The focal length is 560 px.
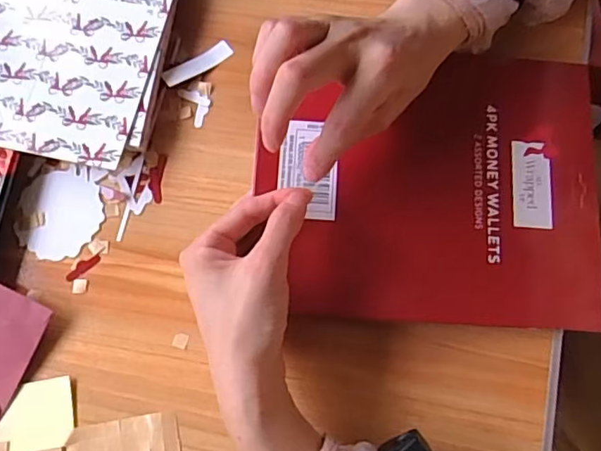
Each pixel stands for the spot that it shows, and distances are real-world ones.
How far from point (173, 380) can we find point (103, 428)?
0.06 m

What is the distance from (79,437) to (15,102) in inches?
9.97

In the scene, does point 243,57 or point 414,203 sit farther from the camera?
point 243,57

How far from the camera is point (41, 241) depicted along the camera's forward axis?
1.403ft

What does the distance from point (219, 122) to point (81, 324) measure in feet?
0.60

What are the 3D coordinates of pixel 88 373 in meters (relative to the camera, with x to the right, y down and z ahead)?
(-0.150, 0.105, 0.399)

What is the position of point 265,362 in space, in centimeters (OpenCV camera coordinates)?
(-1.9, 7.6, 31.1)

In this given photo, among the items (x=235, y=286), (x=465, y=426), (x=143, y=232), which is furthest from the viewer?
(x=143, y=232)

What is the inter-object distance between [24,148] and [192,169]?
12.5 centimetres

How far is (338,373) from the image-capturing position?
37.7 centimetres

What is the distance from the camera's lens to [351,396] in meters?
0.37

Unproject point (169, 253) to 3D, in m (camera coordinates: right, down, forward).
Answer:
(-0.096, 0.021, 0.415)

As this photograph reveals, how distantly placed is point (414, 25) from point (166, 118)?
20.1 centimetres

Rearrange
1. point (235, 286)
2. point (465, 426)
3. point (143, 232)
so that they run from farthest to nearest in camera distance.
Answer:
point (143, 232), point (465, 426), point (235, 286)

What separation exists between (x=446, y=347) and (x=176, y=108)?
0.27 m

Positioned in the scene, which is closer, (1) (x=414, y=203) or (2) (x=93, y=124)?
(1) (x=414, y=203)

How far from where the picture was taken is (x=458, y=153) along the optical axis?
390 millimetres

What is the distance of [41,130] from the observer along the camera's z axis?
16.72 inches

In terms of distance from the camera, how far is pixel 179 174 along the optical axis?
0.43m

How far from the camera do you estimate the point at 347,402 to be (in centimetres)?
37.0

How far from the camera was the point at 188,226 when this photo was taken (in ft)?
1.38

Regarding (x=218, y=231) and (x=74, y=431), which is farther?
(x=74, y=431)

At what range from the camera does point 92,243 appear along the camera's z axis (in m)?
0.42
